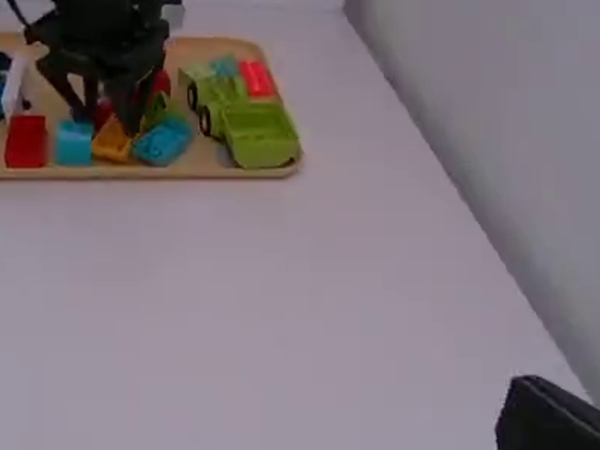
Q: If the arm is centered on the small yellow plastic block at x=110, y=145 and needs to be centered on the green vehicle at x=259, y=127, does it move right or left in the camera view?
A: right
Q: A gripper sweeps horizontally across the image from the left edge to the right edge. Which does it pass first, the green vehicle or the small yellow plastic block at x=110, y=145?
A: the small yellow plastic block
